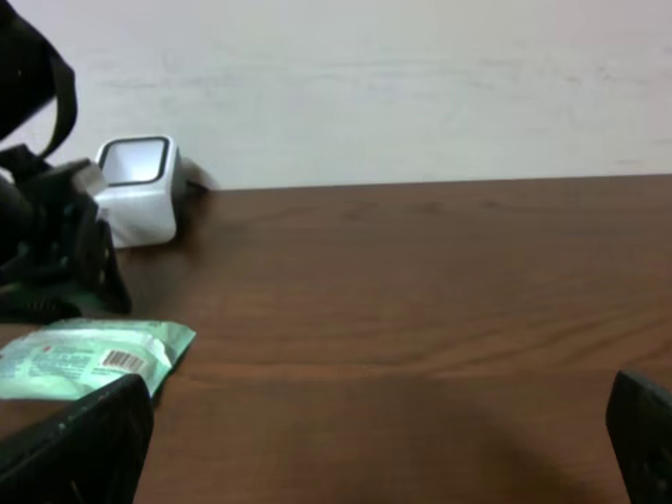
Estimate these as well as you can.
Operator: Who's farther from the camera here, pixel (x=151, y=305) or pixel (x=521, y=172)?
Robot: pixel (x=521, y=172)
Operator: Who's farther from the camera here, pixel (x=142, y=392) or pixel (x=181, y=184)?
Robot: pixel (x=181, y=184)
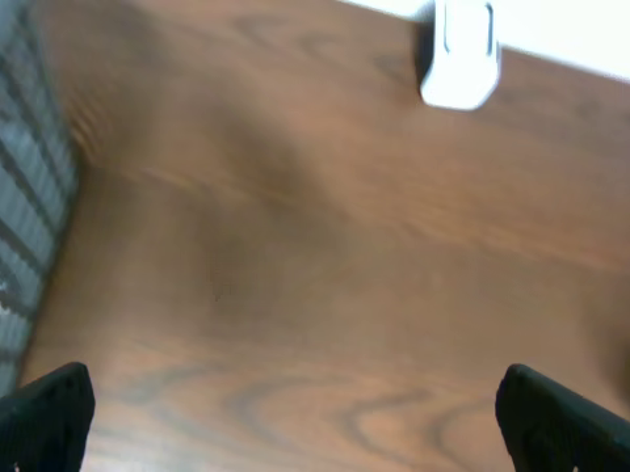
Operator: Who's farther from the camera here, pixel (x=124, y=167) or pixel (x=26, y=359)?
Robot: pixel (x=124, y=167)
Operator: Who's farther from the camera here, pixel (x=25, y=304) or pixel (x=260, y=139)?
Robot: pixel (x=260, y=139)
